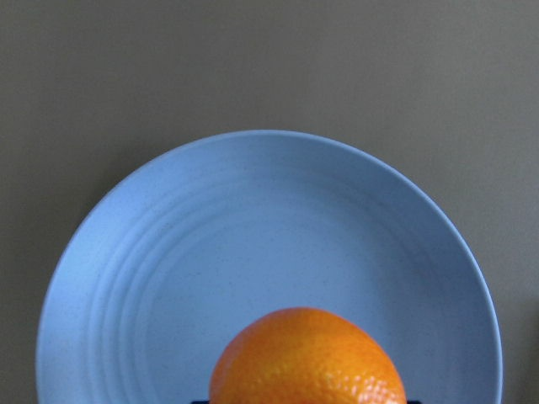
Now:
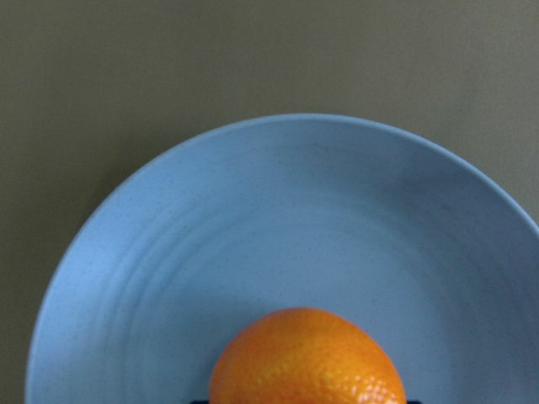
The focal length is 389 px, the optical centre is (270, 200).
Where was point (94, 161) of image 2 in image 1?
[89, 168]
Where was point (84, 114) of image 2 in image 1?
[79, 128]
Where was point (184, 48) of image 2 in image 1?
[164, 71]
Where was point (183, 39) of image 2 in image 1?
[163, 63]
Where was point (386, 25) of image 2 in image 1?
[335, 51]
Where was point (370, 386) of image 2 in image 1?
moved
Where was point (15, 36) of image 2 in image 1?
[18, 61]
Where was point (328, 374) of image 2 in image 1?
moved
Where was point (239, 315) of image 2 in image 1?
[214, 296]
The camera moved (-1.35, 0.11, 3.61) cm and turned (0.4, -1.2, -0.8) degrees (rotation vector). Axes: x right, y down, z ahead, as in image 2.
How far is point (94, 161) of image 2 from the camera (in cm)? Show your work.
Same point in image 1: (89, 168)
Lens distortion: small
Without the rotation = (89, 168) rotated by (-0.4, 1.2, 0.8) degrees = (99, 169)
Parallax in y = 169 − 161 = 8 px, too small to triangulate
Estimated depth ≈ 19.7 cm
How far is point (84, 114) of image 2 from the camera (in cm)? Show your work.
Same point in image 1: (79, 128)
Lens distortion: small
Without the rotation = (79, 128) rotated by (-0.4, 1.2, 0.8) degrees = (90, 129)
Parallax in y = 129 − 114 = 15 px
Pixels from centre = 129 − 200 = -71 px
Depth = (focal length × move down − pixels from centre × move ahead) / parallax = (389 × 0.11 − (-71) × 3.61) / 15 = (42.79 − (-256.31)) / 15 = 299.1 / 15 = 19.9 cm
